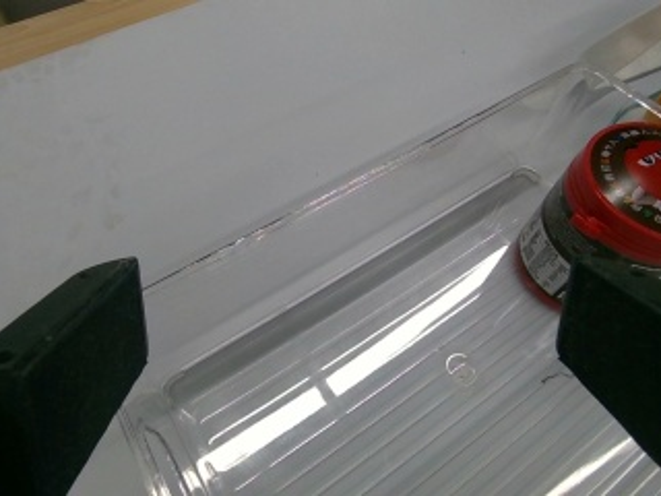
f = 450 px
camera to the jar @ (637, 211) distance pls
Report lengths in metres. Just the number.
0.177
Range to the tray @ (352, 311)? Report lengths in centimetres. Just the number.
23.4
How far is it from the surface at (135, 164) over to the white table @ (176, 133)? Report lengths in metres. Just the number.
0.036
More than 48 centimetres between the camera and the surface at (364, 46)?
No
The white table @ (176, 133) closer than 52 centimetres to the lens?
Yes
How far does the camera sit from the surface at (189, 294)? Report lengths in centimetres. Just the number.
23.6
